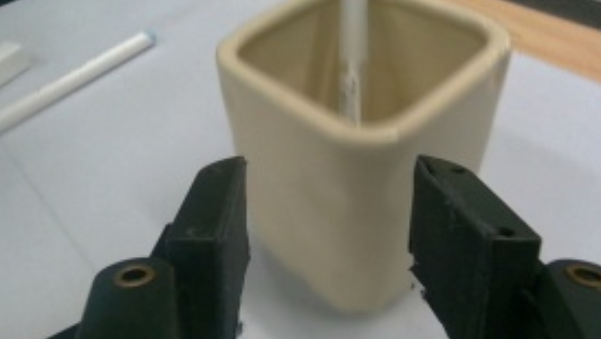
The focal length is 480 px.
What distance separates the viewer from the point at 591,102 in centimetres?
29.5

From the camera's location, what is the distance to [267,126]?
15.5cm

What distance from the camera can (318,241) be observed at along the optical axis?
0.176 meters

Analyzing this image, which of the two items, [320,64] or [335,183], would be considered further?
[320,64]

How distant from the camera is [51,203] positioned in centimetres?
26.7

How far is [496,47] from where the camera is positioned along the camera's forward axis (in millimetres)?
153

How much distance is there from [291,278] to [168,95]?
171 millimetres

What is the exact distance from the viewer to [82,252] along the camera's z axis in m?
0.242

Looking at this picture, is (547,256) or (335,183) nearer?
(335,183)

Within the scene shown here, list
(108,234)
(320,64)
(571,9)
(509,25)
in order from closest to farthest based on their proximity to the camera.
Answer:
(320,64)
(108,234)
(509,25)
(571,9)

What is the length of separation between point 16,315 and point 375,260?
170 millimetres

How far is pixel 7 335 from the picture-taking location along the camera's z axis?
212mm

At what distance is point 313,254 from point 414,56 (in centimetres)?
8.9

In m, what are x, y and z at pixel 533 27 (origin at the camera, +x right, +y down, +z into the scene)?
(0.190, -0.116, 0.394)

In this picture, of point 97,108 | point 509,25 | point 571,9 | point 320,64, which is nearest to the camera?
point 320,64

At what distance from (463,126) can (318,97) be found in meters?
0.084

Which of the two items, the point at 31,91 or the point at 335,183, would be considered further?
the point at 31,91

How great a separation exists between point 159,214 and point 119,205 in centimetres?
2.5

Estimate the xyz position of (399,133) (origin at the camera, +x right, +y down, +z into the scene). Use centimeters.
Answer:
(2.7, -1.0, 13.0)

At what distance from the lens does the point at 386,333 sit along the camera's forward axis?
202 millimetres

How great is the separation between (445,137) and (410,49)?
6.0 cm

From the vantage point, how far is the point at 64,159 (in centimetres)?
29.1

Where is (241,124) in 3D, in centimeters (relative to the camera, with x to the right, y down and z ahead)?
(-2.1, -1.6, 17.0)
